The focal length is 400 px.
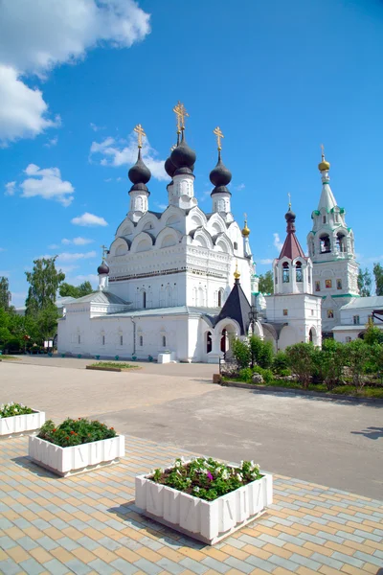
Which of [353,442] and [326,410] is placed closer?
[353,442]

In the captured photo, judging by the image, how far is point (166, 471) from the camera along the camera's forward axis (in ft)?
14.3

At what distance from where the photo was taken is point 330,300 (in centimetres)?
3522

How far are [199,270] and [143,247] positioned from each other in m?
5.83

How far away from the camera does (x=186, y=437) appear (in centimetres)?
696

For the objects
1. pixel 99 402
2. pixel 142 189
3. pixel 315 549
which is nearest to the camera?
pixel 315 549

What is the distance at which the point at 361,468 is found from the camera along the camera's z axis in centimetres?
543

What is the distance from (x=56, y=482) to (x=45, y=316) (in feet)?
119

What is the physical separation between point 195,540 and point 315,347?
9.22 metres

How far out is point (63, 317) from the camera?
35688mm

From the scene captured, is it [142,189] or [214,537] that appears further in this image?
[142,189]

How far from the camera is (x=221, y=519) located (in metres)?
3.53

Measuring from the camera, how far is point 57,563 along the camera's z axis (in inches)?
126

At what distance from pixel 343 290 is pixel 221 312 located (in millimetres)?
16087

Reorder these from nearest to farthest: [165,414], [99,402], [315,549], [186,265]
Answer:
[315,549], [165,414], [99,402], [186,265]

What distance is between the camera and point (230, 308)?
23.4m

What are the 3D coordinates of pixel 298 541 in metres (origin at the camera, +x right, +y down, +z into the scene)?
(0.93, 2.23, 3.52)

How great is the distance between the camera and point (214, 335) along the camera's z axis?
2378cm

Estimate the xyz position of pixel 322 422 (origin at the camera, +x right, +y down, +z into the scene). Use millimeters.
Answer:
(2645, 2723, 8125)

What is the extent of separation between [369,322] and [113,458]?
18346mm

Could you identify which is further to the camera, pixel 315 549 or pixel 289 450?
pixel 289 450

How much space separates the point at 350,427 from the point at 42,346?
117ft

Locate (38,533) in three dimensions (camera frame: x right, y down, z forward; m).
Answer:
(-1.41, 2.26, 3.70)
